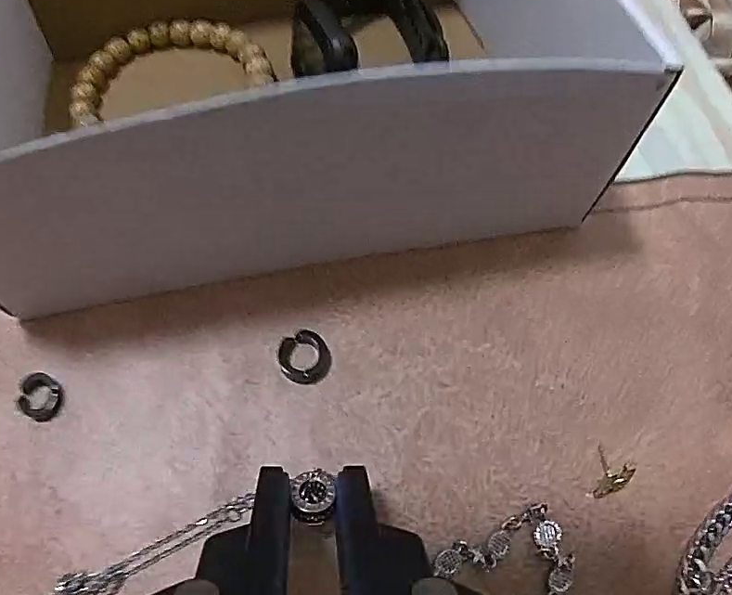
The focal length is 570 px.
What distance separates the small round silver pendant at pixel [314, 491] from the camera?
133 millimetres.
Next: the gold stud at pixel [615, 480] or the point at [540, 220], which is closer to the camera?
The gold stud at pixel [615, 480].
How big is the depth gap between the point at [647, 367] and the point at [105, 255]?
26 millimetres.
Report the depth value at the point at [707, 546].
132 millimetres.
